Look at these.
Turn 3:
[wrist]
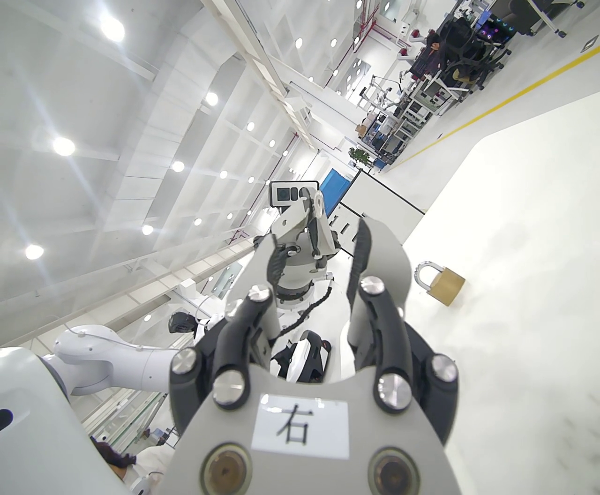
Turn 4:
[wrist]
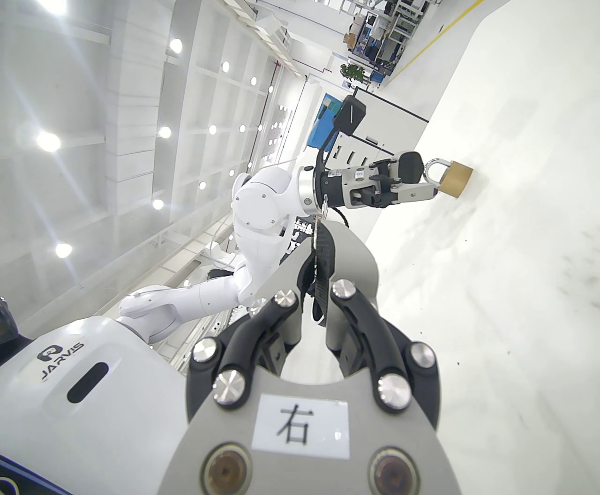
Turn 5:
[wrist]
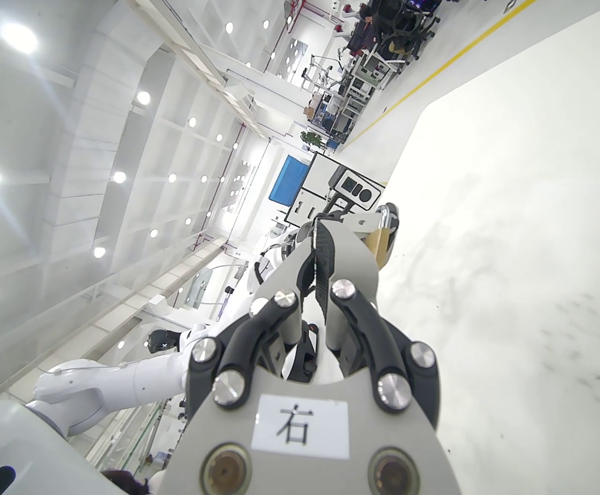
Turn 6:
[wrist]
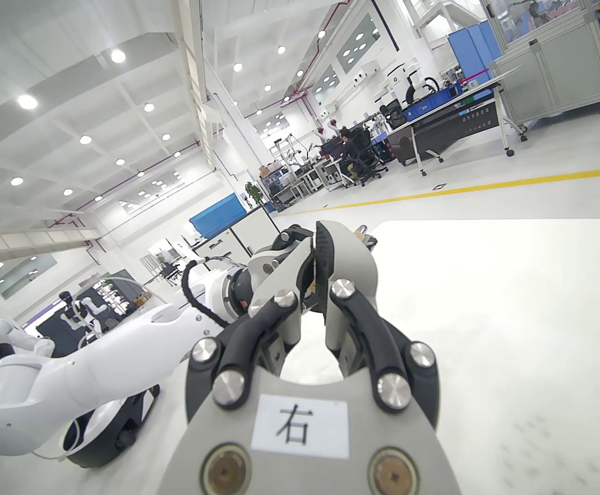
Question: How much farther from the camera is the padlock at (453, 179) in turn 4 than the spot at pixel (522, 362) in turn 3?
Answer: 0.5 ft

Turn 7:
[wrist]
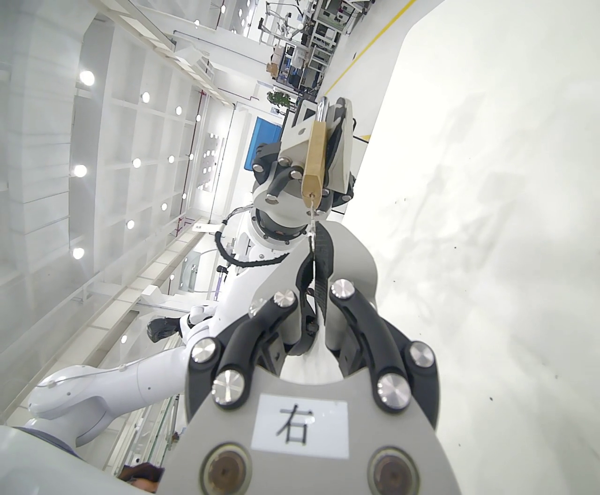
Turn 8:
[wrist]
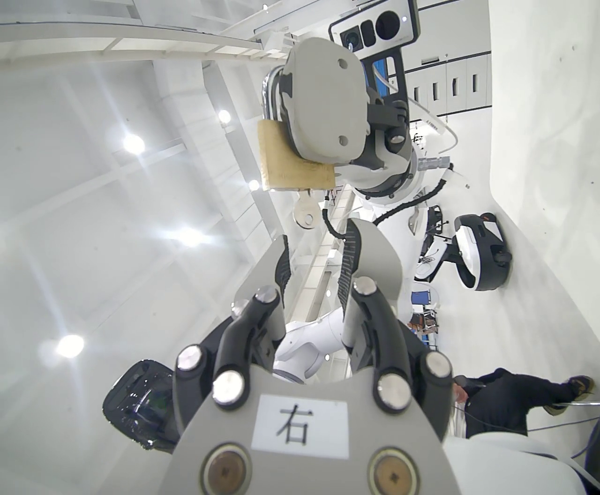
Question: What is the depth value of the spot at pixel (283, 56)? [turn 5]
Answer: 18.4 ft

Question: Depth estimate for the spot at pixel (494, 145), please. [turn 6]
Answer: 7.9 ft

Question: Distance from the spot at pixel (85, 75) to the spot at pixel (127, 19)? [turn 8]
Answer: 2.9 ft

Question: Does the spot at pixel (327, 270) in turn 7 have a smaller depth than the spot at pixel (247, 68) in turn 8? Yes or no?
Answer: yes

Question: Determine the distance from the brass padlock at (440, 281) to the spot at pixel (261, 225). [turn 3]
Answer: 20.3 ft

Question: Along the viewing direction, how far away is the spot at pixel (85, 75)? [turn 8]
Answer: 7.5 ft

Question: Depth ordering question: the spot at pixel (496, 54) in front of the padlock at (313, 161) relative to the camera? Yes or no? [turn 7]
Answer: no

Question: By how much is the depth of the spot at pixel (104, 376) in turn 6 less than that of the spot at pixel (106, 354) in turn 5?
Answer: 11.0 ft

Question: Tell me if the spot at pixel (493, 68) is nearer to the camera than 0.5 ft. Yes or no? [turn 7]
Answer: no

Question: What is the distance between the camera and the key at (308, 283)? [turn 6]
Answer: 0.4 ft

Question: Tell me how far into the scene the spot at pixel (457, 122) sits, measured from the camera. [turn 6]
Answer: 8.1 ft

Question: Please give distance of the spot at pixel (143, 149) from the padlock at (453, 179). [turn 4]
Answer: 13.5 ft

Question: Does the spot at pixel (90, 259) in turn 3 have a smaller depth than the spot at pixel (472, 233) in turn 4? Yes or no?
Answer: no

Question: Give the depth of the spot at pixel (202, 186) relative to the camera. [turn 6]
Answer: 19.8 ft

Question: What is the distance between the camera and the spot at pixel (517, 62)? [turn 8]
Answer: 0.9 ft

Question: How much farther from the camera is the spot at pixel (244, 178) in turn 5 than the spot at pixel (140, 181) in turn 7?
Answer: 6.2 ft

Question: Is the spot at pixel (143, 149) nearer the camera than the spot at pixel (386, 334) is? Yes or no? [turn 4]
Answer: no

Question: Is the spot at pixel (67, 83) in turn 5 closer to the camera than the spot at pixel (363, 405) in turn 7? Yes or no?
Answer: no

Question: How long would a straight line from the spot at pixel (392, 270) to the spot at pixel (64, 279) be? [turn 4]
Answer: 14.2 ft

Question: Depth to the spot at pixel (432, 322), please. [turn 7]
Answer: 0.8 ft

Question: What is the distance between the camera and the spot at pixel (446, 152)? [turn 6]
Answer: 10.6 ft

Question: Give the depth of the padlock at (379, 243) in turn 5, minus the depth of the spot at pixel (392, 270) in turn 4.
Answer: -0.8 ft

